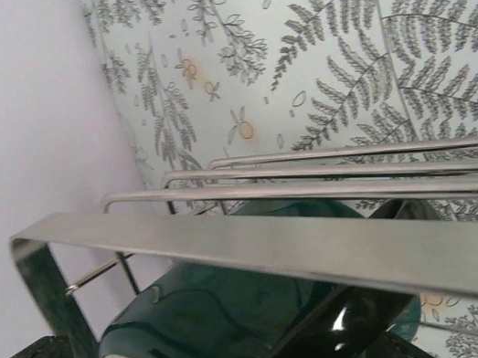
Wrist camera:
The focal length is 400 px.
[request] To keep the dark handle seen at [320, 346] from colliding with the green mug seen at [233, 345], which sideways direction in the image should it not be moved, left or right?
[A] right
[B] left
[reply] [B] left
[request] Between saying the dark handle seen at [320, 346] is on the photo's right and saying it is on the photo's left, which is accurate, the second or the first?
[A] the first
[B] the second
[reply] [A] the first
